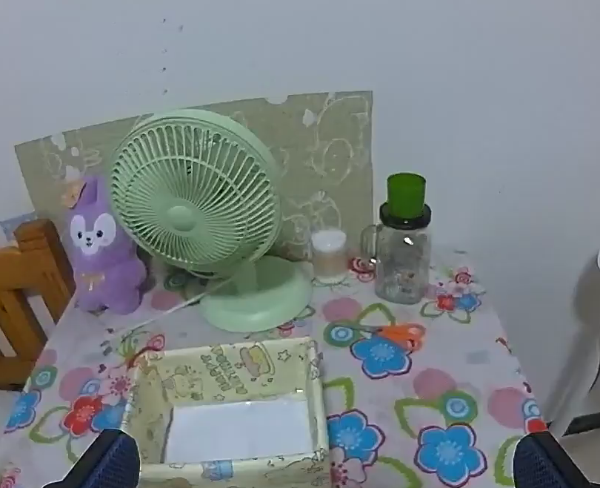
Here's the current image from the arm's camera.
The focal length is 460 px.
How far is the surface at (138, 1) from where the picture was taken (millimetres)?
565 mm.

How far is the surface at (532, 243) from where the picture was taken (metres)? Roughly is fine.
0.78 m.

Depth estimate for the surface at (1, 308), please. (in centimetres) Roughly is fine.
80 cm.

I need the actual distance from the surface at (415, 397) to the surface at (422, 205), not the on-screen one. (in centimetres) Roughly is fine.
25 cm.

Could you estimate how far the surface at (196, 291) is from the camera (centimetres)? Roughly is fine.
74 cm.

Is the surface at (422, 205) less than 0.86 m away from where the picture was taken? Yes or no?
Yes.

